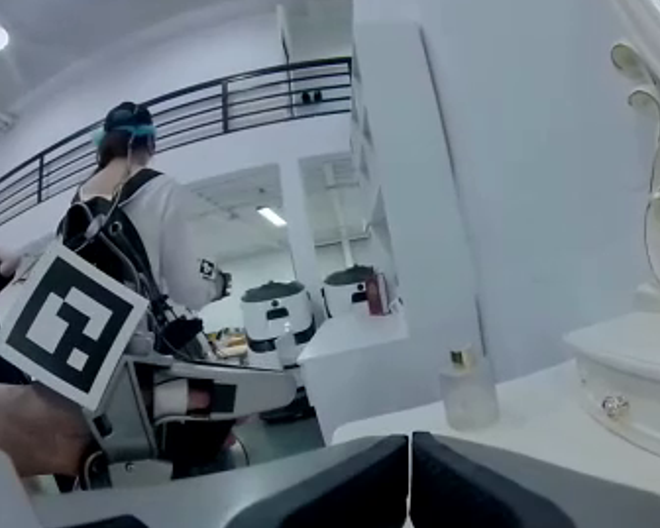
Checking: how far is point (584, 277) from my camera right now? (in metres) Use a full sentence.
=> Point (584, 277) lies at roughly 0.38 metres from the camera.
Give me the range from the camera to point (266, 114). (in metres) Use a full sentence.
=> Seen from the camera, point (266, 114) lies at a depth of 3.34 metres.
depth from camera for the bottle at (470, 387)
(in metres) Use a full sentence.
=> The distance between the lens and the bottle at (470, 387) is 0.29 metres.
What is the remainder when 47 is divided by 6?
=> The remainder is 5.
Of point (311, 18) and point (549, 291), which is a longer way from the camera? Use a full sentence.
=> Of point (311, 18) and point (549, 291), the one farther from the camera is point (311, 18).
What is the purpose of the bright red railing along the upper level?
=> The railing is black, not red.
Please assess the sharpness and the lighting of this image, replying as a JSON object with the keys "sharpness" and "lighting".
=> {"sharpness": "somewhat soft", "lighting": "cool indoor light"}
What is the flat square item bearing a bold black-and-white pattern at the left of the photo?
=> It is a printed visual marker, similar to a QR code.
